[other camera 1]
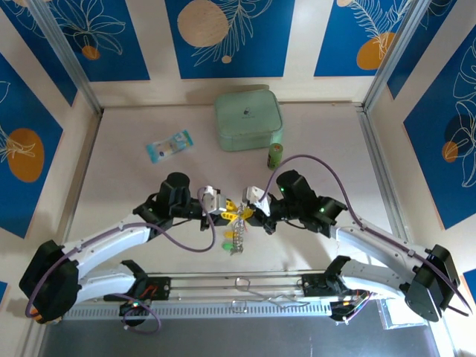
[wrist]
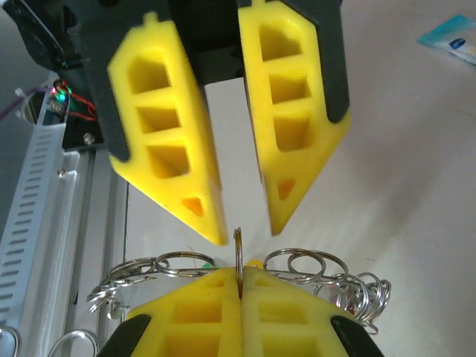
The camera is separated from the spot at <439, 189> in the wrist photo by 11.7 inches.
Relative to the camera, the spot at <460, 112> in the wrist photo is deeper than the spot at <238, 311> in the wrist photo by 11.1 inches.
